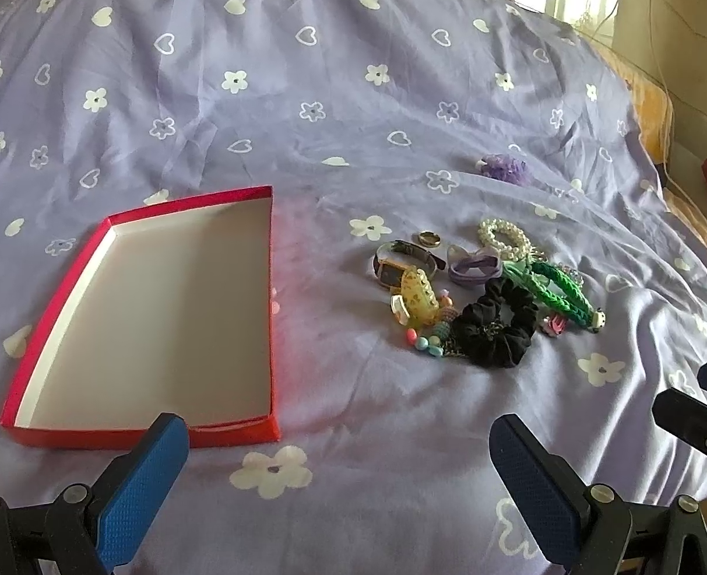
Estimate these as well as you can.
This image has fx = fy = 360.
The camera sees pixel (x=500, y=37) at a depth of 563 millimeters.
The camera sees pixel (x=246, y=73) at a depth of 498 millimeters.
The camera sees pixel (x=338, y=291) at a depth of 293 millimeters.
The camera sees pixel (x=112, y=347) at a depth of 235 millimeters.
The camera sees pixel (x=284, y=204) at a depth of 395 millimeters.
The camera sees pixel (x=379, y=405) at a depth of 207 millimeters.
